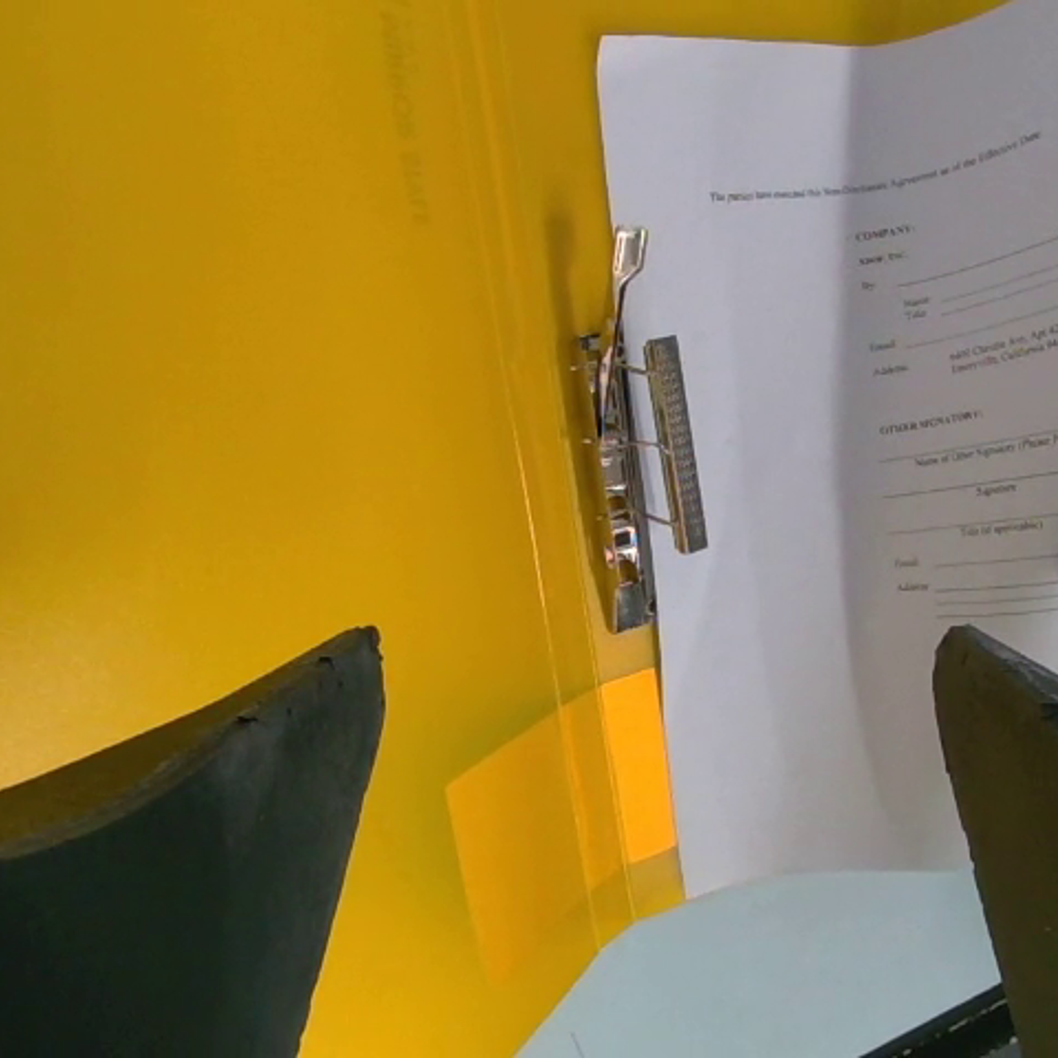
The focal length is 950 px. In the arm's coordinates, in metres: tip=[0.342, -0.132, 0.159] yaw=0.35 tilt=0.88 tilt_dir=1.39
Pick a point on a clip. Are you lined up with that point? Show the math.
Clip: at (629, 605)
Where the gripper would land, going straight down: (398, 538)
Offset right in the picture ≈ 0.080 m
Offset up in the picture ≈ -0.030 m
Picture right, in the arm's axes = (cos(yaw), sin(yaw)) = (cos(0.35), sin(0.35)) = (0.939, 0.343)
Picture up, in the arm's axes = (-sin(yaw), cos(yaw)) = (-0.343, 0.939)
Move = offset right · picture right + offset up · picture up = 0.080 · (0.939, 0.343) + (-0.030) · (-0.343, 0.939) = (0.085, -0.001) m
Target = tip + move = (0.342, -0.132) + (0.085, -0.001) = (0.427, -0.133) m
Distance to move = √(0.085² + (-0.001)²) = 0.085 m
Lined up (within 0.02 m)? 0.085 ≥ 0.02, so no
